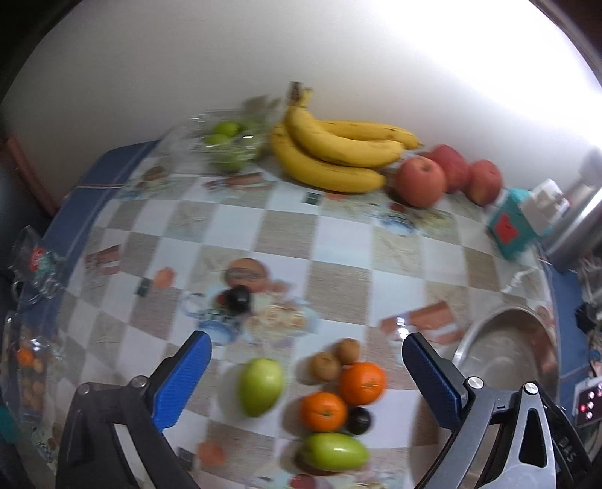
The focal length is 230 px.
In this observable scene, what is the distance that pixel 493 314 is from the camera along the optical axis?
7.26 inches

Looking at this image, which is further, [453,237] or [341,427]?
[453,237]

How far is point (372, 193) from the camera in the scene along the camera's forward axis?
305 millimetres

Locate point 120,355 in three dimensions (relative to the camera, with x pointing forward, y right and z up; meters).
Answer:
(0.190, -0.215, -0.106)

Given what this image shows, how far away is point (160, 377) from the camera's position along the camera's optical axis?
0.217 feet

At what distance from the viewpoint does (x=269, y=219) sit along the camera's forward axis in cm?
27.4

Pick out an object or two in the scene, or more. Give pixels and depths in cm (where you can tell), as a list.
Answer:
- plain white wall (263, 56)
- checked tablecloth (339, 241): 26.0 cm

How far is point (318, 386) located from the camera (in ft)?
0.624

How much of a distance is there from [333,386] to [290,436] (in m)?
0.063

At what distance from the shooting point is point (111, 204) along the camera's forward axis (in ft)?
0.963

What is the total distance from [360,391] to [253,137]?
342 mm

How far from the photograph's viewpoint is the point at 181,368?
7.5 cm

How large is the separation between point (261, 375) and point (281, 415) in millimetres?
52

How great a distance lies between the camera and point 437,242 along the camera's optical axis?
0.264 metres

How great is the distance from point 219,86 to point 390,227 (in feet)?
1.260

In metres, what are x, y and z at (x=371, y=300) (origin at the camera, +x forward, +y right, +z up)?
(0.228, 0.068, -0.037)

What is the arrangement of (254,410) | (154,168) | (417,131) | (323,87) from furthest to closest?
(154,168), (417,131), (323,87), (254,410)

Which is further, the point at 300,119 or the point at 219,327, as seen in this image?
the point at 300,119
